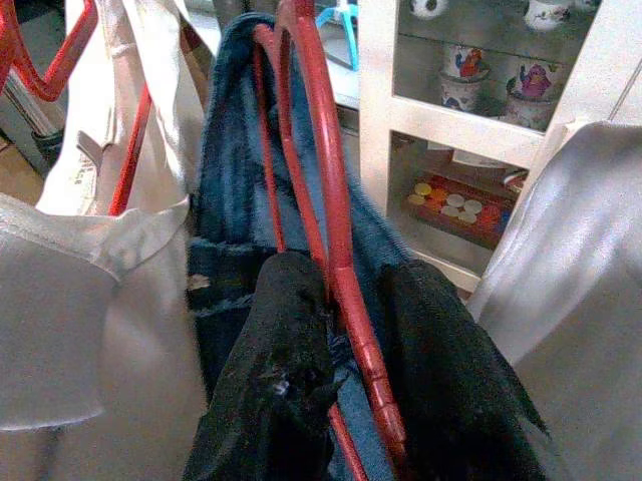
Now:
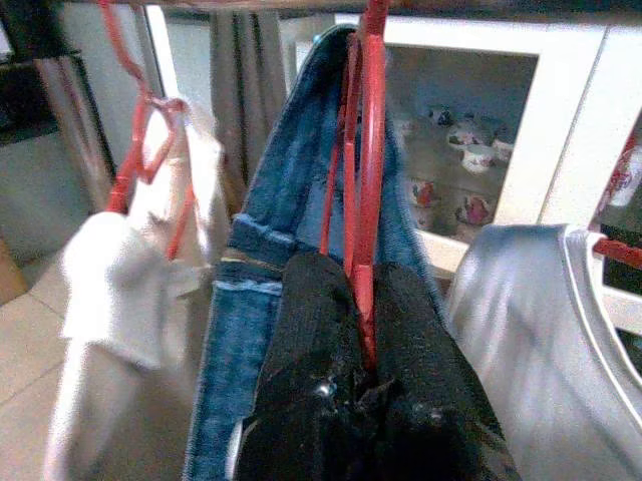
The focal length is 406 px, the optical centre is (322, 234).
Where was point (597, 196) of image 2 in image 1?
out of view
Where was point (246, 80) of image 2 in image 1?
out of view
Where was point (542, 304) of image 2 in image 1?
out of view
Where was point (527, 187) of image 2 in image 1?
[616, 50]
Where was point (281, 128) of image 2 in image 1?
moved
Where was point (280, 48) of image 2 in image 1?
out of view
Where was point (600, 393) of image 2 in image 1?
out of view
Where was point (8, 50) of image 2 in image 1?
out of view
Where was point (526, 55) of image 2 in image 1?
out of view
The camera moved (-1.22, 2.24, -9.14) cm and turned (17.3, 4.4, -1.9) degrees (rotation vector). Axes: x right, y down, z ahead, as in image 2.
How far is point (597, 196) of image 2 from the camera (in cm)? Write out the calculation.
Same point in image 1: out of view, so can't triangulate
Estimated depth ≈ 56.5 cm
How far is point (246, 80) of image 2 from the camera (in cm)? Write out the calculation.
Same point in image 1: out of view, so can't triangulate
Estimated depth ≈ 113.5 cm
